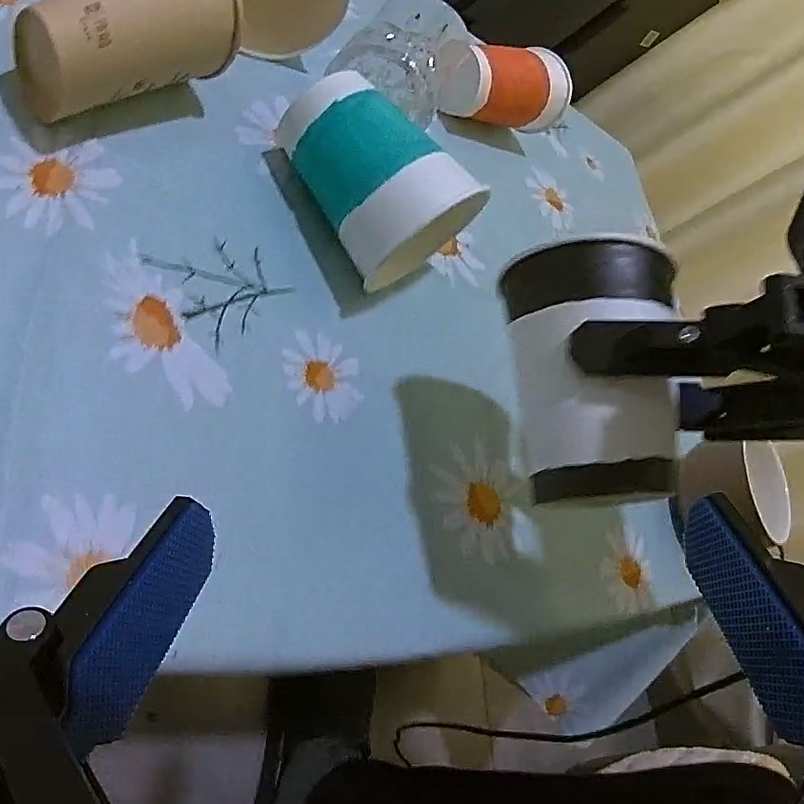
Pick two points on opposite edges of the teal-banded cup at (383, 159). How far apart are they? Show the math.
Actual span ~ 6.0 cm
Edge pixels: (325, 220), (418, 125)
Span in the image = sqrt((418 - 325)**2 + (220 - 125)**2) = 133 px
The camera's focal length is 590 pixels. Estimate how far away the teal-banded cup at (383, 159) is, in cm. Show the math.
Depth = focal length * actual span / span in the image = 590 * 6.0 / 133 = 26.6 cm
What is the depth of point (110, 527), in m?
0.164
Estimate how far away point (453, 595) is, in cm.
24.9
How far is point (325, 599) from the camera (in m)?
0.208
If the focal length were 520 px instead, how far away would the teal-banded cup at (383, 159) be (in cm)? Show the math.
Depth = focal length * actual span / span in the image = 520 * 6.0 / 133 = 23.5 cm
